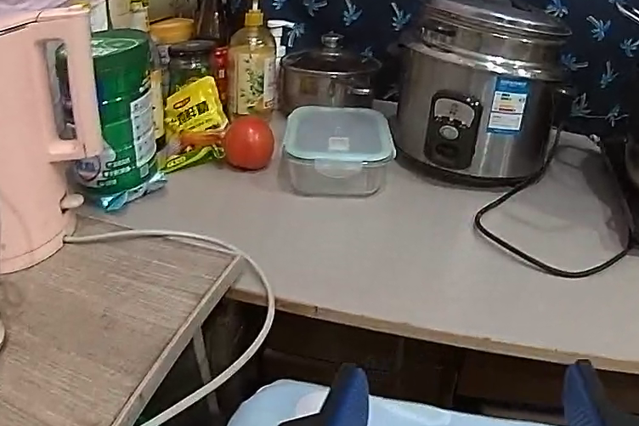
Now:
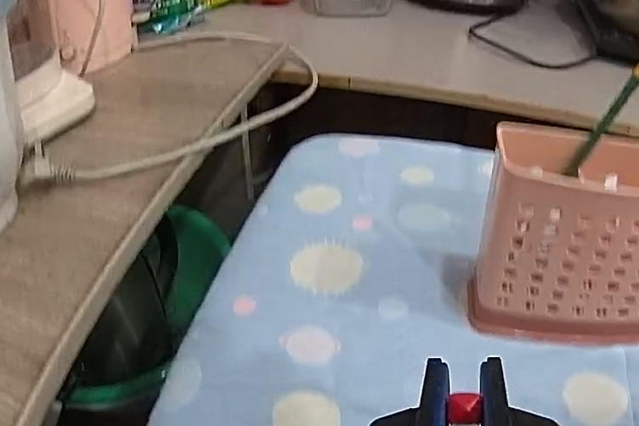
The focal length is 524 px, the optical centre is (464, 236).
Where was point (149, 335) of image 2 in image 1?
out of view
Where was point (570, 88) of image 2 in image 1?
[596, 309]
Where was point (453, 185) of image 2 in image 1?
out of view
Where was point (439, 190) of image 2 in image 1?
out of view
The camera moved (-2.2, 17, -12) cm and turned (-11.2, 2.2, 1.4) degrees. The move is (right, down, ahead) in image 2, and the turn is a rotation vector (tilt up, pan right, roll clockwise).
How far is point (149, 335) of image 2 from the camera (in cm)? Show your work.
Match in image 1: out of view, so can't triangulate
Depth by eye ≈ 55.7 cm
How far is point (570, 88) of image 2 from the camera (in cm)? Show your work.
Match in image 1: (596, 309)
Lens distortion: too large to triangulate
Depth by eye ≈ 68.9 cm
